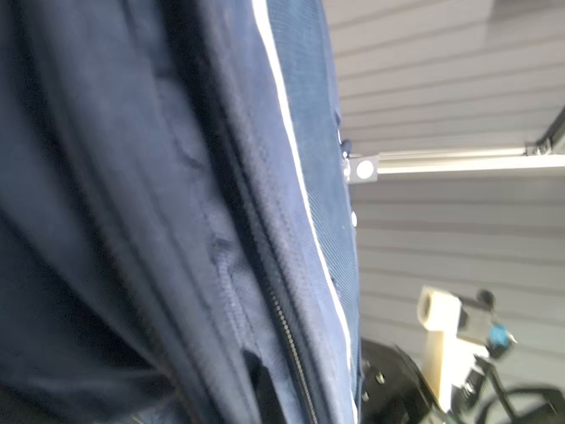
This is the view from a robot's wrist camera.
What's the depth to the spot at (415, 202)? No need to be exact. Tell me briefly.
802mm.
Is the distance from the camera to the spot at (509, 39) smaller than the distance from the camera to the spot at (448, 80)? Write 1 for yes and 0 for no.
1
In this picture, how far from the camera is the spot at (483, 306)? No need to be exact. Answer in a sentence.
I'd estimate 261mm.
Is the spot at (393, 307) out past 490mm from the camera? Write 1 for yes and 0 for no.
1
